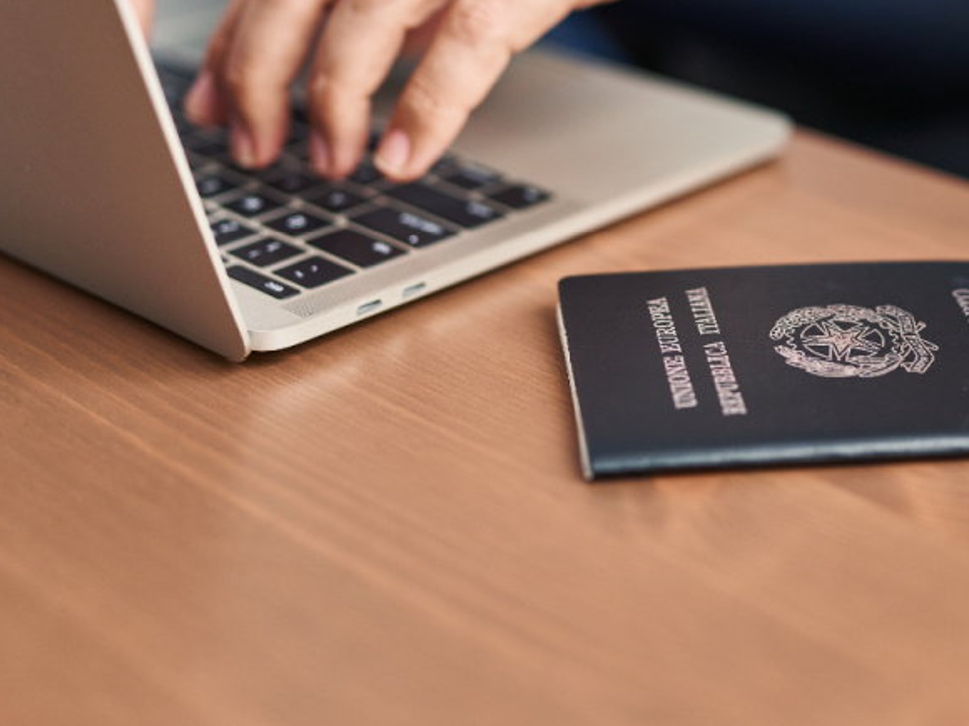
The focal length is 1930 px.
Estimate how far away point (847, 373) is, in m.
0.430
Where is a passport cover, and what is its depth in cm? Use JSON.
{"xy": [819, 368], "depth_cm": 43.2}
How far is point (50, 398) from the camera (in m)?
0.446
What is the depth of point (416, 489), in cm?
41.1
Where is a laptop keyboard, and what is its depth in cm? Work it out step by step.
Location: (323, 212)
Edge pixels: (196, 189), (548, 201)
Apparent size = sqrt((548 - 196)^2 + (201 - 189)^2) = 352 px
Physical size: about 9.4 cm
Depth = focal length * physical size / apparent size = 1930 * 9.4 / 352 = 51.5 cm
